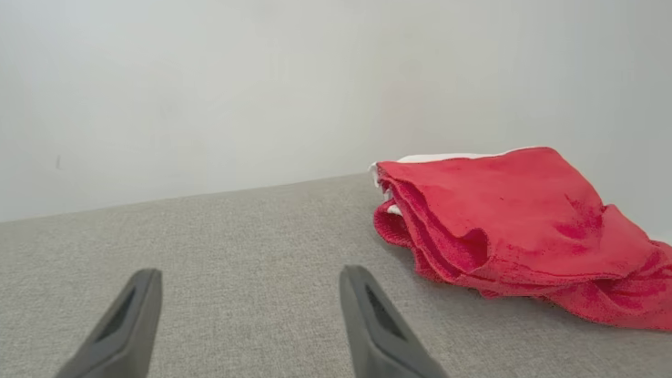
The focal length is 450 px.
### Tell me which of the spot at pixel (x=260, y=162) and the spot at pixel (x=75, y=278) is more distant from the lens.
The spot at pixel (x=260, y=162).

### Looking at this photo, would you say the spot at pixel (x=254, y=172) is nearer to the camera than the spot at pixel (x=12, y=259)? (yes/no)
No.

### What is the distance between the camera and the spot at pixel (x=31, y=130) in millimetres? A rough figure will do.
About 501 mm.

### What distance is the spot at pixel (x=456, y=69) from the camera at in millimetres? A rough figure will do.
About 615 mm.

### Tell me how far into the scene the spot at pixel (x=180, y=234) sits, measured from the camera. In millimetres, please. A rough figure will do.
About 330 mm.

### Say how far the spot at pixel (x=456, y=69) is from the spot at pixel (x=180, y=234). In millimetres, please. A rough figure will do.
About 433 mm.

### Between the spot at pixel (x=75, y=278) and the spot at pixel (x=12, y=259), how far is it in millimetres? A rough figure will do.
About 76 mm.

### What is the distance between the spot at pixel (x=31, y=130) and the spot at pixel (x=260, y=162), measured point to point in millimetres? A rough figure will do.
About 287 mm.

